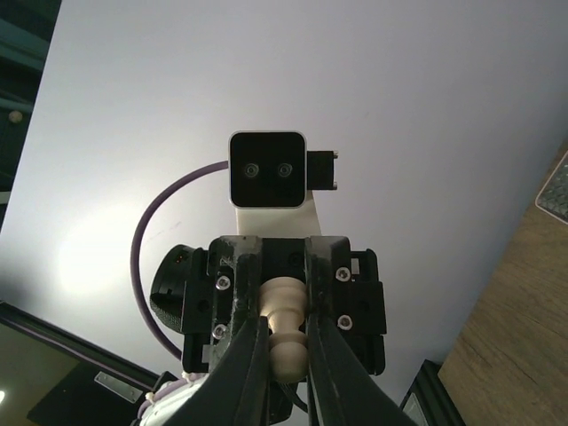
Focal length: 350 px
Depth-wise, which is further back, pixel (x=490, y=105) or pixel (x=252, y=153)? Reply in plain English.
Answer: Pixel (x=490, y=105) is more distant.
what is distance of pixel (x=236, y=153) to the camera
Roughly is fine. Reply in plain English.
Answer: About 7 inches.
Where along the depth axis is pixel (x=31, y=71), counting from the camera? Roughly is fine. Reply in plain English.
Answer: 98 inches, roughly.
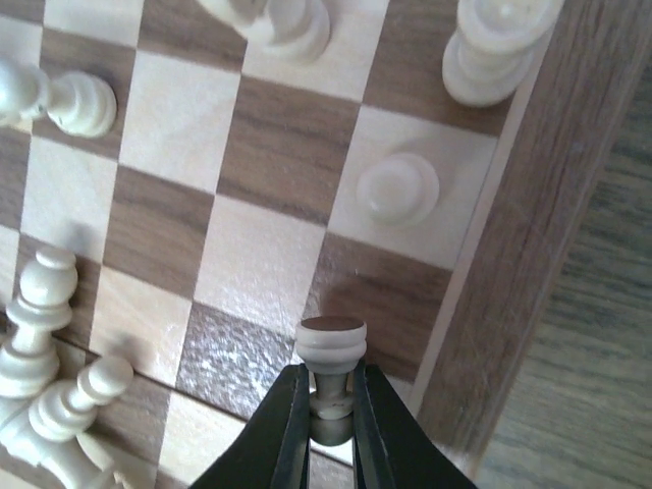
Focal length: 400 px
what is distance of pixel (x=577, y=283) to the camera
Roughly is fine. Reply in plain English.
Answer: About 4 inches.
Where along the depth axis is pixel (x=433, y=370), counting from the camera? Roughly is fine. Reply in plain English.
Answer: 4 inches, roughly.
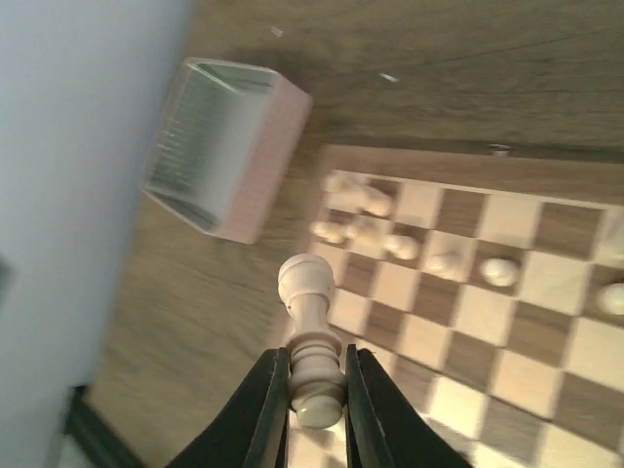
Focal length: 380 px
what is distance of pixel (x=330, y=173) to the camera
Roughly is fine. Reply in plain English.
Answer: About 13 inches.
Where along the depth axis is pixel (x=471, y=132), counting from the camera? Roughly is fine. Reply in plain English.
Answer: 11 inches, roughly.
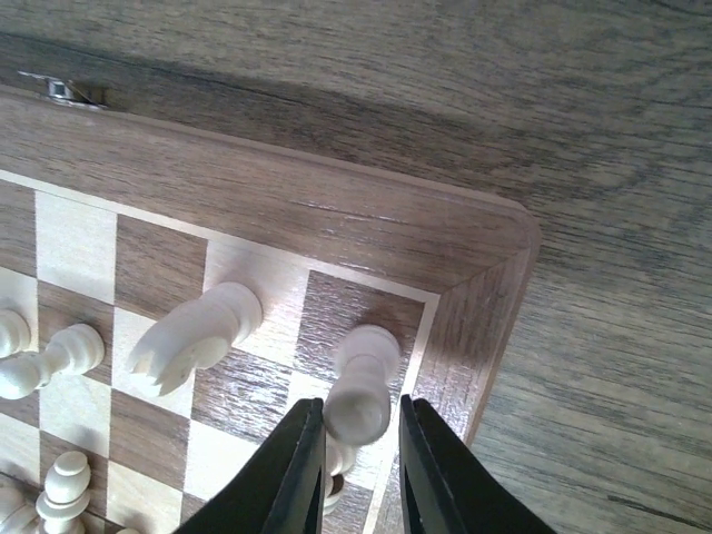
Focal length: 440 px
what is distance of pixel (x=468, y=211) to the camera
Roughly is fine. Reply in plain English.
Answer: About 4 inches.
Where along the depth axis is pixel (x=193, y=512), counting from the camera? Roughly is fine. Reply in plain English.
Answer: 6 inches, roughly.
